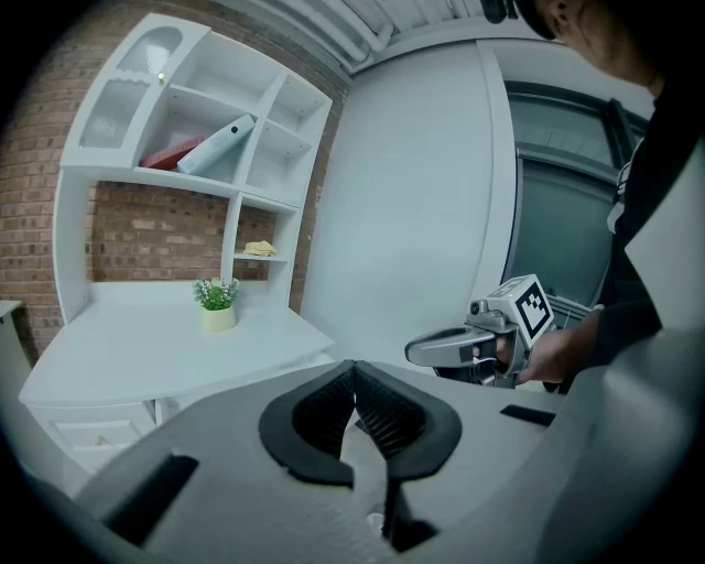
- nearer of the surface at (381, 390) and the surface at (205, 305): the surface at (381, 390)
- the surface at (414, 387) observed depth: 0.063 m
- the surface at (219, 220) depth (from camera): 0.717 m
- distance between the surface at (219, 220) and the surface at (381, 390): 1.032 m
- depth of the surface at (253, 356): 0.438 m
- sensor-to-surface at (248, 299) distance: 0.790 m
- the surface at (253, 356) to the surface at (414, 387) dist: 0.534 m
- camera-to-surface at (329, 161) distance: 1.105 m
